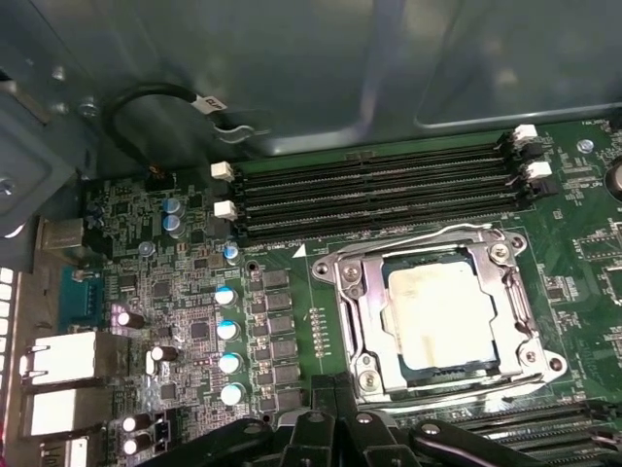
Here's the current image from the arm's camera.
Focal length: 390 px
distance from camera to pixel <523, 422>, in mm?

157 mm

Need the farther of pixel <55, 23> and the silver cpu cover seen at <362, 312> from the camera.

the silver cpu cover seen at <362, 312>

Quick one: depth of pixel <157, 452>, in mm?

148 mm

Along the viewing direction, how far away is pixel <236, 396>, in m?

0.16 m

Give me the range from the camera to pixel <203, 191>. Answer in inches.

8 in

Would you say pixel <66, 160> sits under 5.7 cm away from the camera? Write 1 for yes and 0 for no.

0

